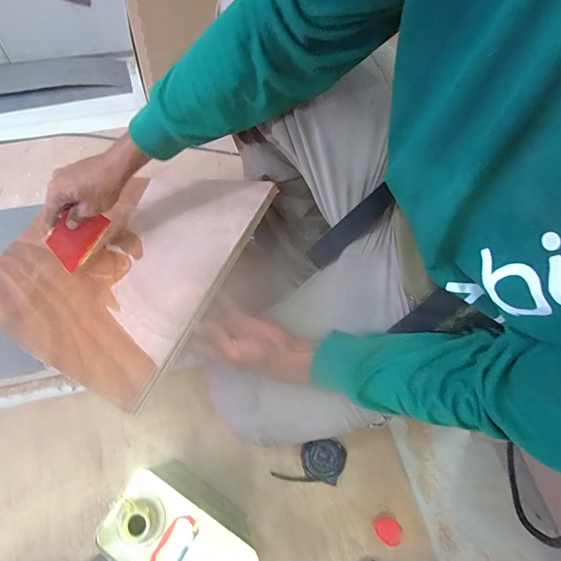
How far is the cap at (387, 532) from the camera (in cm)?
59.5
